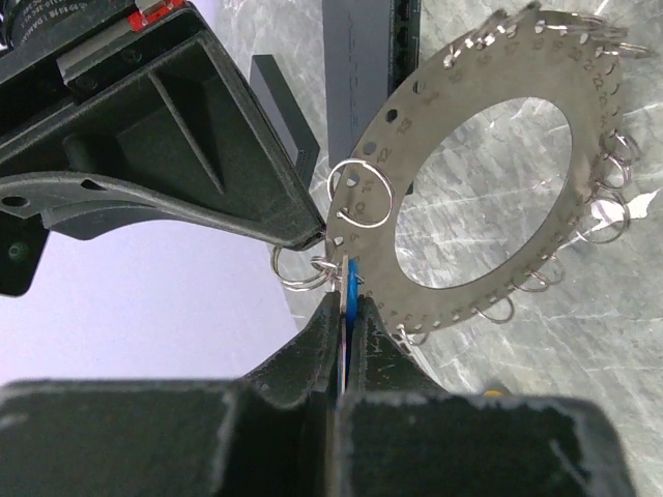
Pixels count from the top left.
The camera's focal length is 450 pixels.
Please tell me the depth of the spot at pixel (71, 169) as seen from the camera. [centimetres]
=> Approximately 16.6 cm.
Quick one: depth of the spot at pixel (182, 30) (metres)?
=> Roughly 0.158 m from the viewpoint.
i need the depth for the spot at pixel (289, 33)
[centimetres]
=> The depth is 50.0 cm.
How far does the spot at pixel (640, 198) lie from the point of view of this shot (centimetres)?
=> Depth: 19.1 cm.
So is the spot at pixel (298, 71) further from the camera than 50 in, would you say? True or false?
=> false
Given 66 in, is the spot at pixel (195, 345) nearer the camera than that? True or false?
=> true
